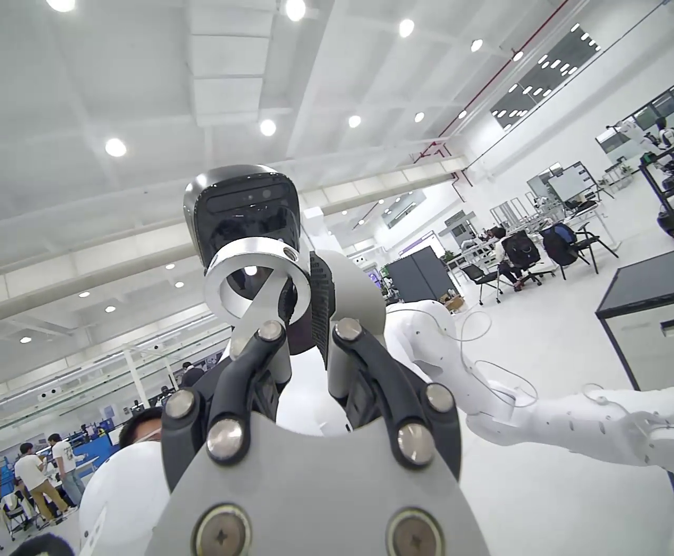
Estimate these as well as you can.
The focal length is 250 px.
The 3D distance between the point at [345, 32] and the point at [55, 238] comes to 4.9 metres.
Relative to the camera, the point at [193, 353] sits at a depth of 5.3 metres.
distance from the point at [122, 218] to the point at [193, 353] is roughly 2.9 metres
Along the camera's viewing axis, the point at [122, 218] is 3.8 metres out.
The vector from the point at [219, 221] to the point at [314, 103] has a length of 4.1 metres.
